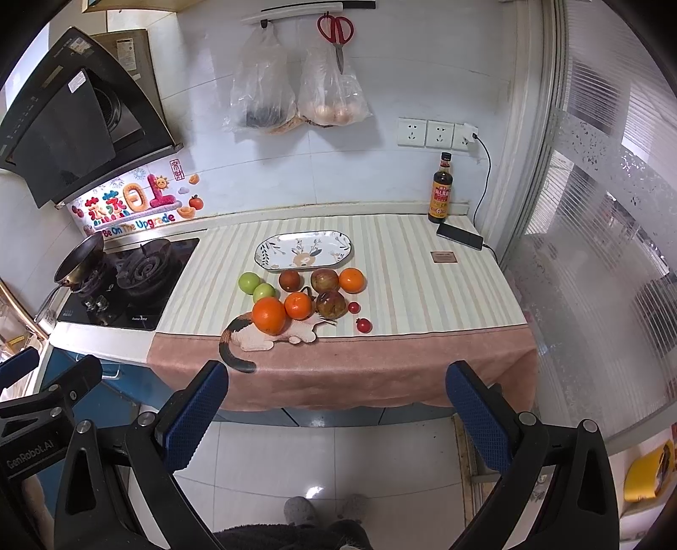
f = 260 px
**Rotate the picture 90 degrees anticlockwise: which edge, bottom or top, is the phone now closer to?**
Top

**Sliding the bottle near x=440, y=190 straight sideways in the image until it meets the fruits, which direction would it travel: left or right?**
Left

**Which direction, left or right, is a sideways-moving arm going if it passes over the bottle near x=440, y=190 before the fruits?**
Left

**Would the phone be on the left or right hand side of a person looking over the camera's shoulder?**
Right

